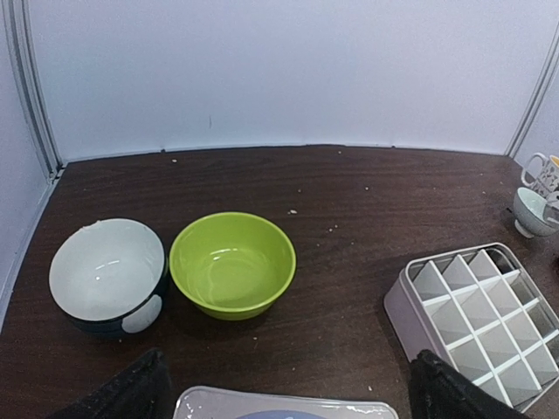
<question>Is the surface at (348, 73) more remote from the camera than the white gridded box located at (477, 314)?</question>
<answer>yes</answer>
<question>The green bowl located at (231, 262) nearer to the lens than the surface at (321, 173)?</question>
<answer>yes</answer>
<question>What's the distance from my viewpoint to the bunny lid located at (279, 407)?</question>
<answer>20.0 cm</answer>
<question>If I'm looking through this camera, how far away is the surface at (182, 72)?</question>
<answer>41.2 cm</answer>
